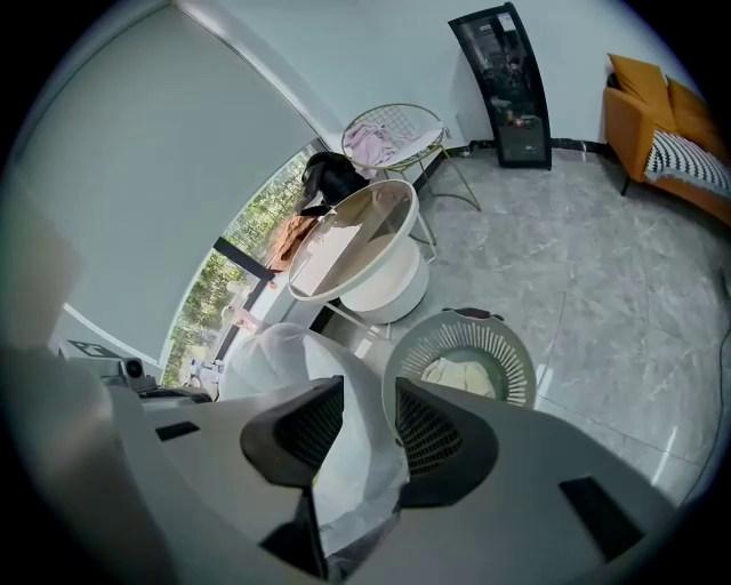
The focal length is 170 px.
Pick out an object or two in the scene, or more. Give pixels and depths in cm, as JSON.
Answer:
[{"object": "basket", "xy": [503, 344], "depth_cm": 36.5}]

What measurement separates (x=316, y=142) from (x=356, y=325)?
1.257 meters

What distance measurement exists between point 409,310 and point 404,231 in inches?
15.82

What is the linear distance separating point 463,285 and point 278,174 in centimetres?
140.2

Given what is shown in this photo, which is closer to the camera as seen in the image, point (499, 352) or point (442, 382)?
point (499, 352)

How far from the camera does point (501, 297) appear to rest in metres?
0.598

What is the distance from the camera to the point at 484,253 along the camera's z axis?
28.94 inches

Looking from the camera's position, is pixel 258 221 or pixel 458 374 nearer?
pixel 458 374

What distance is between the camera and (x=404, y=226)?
42.9cm

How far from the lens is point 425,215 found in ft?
3.644

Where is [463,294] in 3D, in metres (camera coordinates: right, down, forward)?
(0.416, -0.001, 0.705)

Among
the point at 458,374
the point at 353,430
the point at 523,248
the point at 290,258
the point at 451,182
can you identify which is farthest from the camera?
the point at 451,182

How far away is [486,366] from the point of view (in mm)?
515

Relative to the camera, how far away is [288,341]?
0.599m

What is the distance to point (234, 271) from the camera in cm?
99.7

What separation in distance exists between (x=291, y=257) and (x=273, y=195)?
0.595 meters

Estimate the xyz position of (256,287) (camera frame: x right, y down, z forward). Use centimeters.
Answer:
(-74.3, -4.7, 102.6)

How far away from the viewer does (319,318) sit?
1089 millimetres
